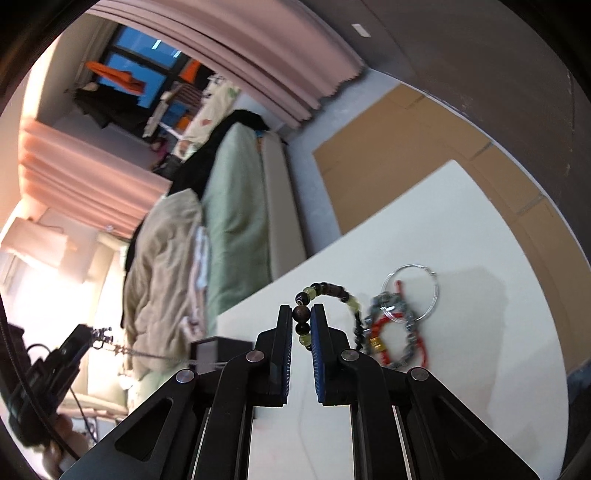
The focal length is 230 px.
Q1. Is point (148, 327) nearer to the point the photo was taken from than the table at (480, 332)?
A1. no

Q2. Is point (164, 165) nearer to the point the photo was taken from than point (285, 198)?
A2. no

Q3. Is point (195, 223) nearer to the point the photo was taken from than point (217, 180)?
A3. yes

Q4. Is point (127, 294) nearer to the point the photo was taken from than point (203, 340)?
A4. no

Q5. What distance separates the table at (480, 332) from point (127, 294)?
A5. approx. 1094 mm

Q6. What is the true 3D distance from point (148, 327) to point (285, 198)?
A6. approx. 762 mm

